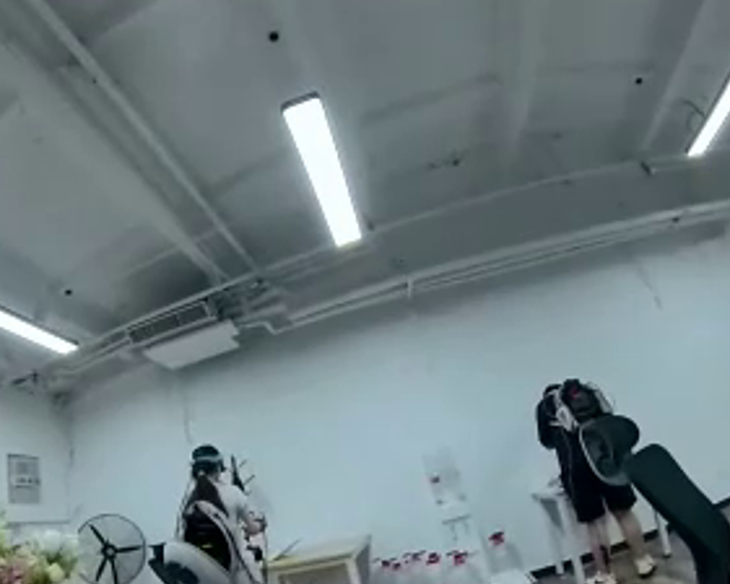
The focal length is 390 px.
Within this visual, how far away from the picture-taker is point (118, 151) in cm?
215.5

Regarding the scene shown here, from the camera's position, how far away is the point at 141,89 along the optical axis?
6.850 feet

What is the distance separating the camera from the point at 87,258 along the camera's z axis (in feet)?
9.046

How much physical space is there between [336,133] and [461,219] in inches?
61.05

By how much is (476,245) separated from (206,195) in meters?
2.402

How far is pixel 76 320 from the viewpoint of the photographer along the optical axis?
3.150 metres

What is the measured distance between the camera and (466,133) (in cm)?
327.6

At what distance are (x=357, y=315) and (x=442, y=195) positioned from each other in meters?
1.399

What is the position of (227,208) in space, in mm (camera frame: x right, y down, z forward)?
(-1071, -690, 3061)

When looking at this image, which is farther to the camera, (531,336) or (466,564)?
(531,336)

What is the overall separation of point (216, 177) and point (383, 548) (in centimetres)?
314.0

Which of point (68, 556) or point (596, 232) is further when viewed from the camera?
point (596, 232)

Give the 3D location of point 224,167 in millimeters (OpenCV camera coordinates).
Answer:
(-979, -927, 2757)

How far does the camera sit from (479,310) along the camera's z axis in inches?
139.40

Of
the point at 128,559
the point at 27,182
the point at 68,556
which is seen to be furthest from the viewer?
the point at 128,559

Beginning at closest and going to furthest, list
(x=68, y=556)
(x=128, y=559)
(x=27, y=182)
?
(x=68, y=556)
(x=27, y=182)
(x=128, y=559)

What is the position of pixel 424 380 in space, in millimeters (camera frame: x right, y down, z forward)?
(520, 740, 3302)

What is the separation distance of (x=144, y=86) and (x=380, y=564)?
364.1 cm

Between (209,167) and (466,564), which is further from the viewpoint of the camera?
(209,167)

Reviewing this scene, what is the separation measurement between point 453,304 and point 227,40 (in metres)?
2.668

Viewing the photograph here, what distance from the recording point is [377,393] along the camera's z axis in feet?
10.861

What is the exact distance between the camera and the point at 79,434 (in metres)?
3.559

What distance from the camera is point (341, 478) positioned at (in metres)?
2.999
